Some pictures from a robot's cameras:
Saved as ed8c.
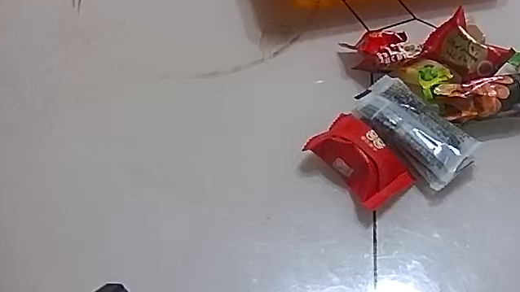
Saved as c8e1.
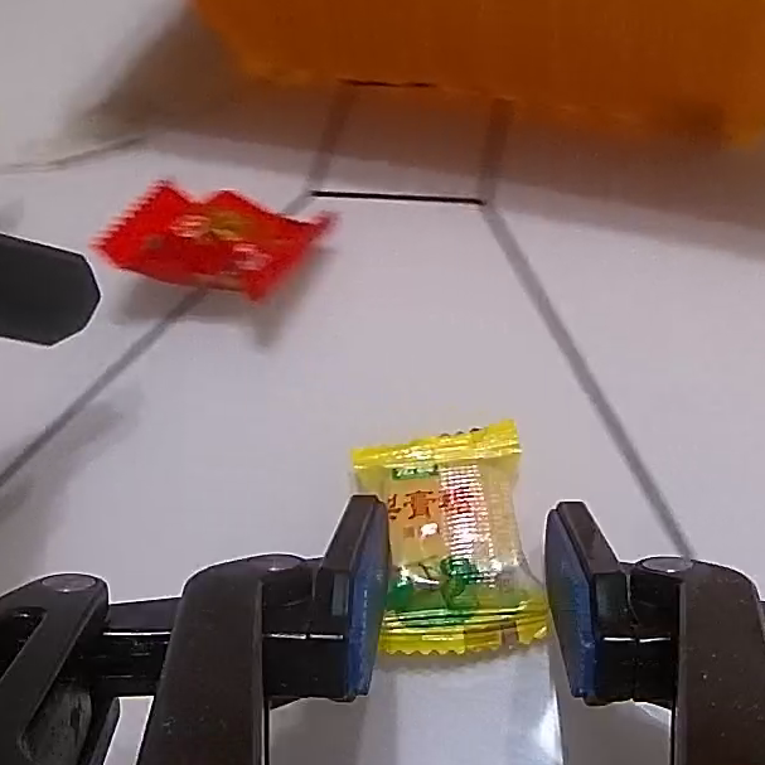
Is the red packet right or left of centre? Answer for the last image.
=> Left.
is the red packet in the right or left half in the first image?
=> Right.
